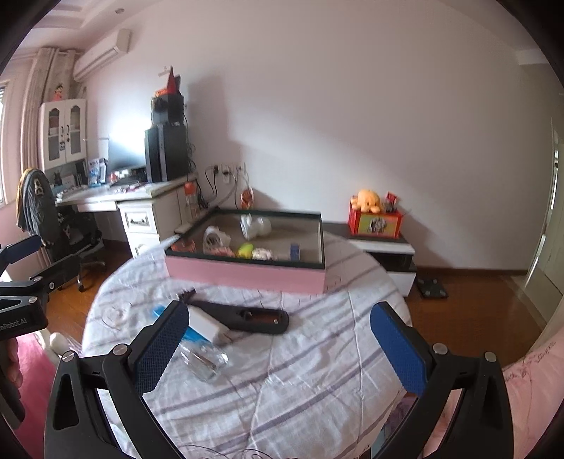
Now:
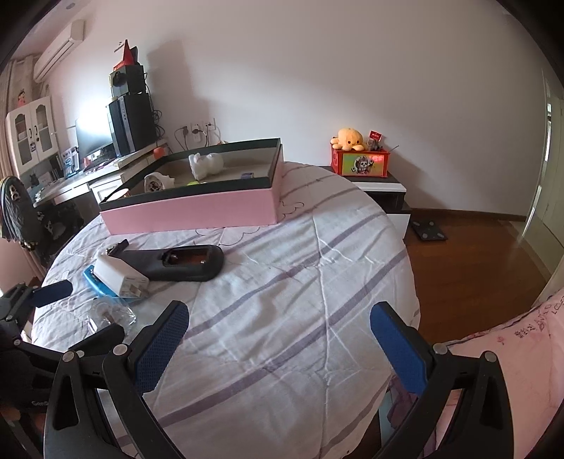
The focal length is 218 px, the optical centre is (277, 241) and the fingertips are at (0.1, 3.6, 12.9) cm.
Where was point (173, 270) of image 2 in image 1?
[250, 324]
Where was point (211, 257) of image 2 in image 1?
[281, 319]
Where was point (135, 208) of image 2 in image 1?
[202, 263]
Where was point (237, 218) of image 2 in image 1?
[292, 286]
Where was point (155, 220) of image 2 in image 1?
[220, 275]
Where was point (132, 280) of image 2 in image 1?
[223, 330]
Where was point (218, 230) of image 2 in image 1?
[277, 293]
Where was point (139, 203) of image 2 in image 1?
[206, 259]
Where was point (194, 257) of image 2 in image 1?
[266, 316]
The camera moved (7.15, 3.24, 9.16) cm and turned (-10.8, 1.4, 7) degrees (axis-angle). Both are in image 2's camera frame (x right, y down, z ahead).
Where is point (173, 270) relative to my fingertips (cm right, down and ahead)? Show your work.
Match in image 1: (250, 324)
Lens distortion: too large to triangulate
Estimated depth: about 19.2 cm
Right of the camera: about -10.1 cm
Down from the camera: about 2.8 cm
From the fingertips = (right, down, depth) - fingertips = (-10.1, 2.8, 19.2) - (0.1, 3.6, 12.9) = (-10.2, -0.8, 6.3) cm
Between the fingers? no
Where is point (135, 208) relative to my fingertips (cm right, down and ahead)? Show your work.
Match in image 1: (202, 263)
Lens distortion: too large to triangulate
Estimated depth: about 25.2 cm
Right of the camera: about -19.6 cm
Down from the camera: about -4.6 cm
From the fingertips = (right, down, depth) - fingertips = (-19.6, -4.6, 25.2) - (0.1, 3.6, 12.9) = (-19.7, -8.2, 12.3) cm
Between the fingers? no
